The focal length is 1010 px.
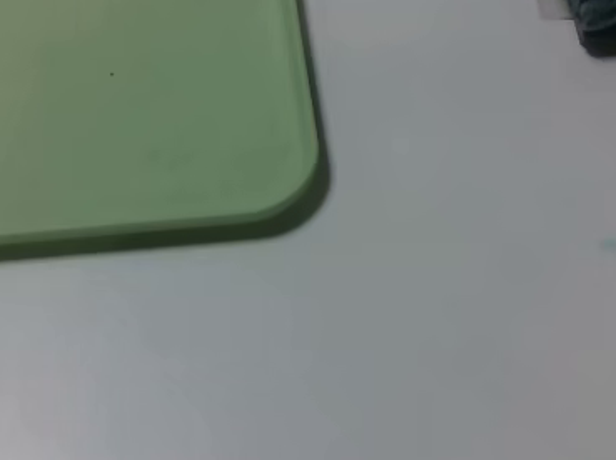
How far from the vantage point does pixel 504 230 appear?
1.319 ft

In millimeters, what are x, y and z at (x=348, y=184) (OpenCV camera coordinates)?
(16, -19, 410)

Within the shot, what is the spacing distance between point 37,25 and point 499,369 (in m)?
0.24

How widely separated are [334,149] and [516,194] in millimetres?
75

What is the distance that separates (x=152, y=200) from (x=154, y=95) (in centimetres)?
5.3

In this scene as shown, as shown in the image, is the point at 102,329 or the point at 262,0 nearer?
the point at 102,329

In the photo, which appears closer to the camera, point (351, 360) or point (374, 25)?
point (351, 360)

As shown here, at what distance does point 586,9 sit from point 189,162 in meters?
0.18

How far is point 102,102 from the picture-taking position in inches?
16.56

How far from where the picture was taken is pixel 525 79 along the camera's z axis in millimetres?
441

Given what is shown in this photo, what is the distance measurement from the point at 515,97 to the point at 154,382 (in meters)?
0.20

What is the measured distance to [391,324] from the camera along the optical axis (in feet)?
1.24

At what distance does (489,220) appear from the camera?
1.327ft

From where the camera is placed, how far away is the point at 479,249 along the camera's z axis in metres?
0.40

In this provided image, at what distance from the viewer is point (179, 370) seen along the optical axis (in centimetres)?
36.5

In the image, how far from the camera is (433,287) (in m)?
0.39

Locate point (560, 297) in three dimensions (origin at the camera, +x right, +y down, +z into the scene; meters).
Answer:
(0.094, 0.025, 0.388)

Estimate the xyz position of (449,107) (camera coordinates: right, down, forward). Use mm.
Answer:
(60, -52, 433)

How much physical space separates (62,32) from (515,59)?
197mm

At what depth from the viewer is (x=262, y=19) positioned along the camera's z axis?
0.45 meters
